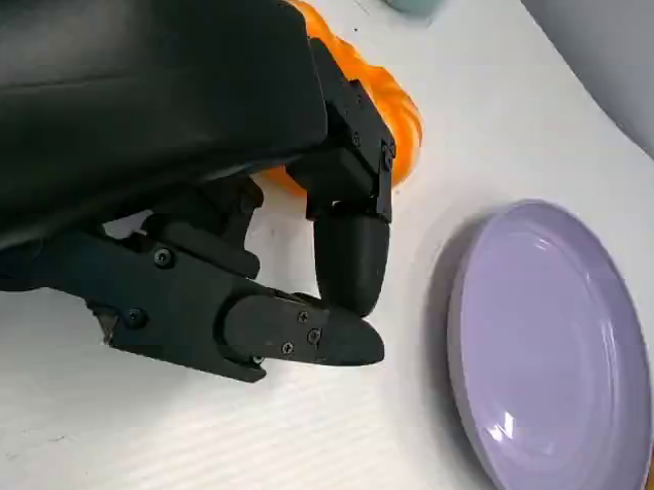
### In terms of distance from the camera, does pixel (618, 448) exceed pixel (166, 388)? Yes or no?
yes

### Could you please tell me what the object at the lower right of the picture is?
A shallow lavender plate

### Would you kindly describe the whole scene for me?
A black robotic gripper reaches in from the left over a white surface, with its fingertips close together. A shallow lavender dish sits on the right, and a bright orange object with a ridged surface is partly hidden behind the gripper. A small part of a pale greenish item shows at the top edge.

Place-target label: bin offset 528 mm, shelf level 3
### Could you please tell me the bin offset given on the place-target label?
The bin offset on the label is 528 mm.

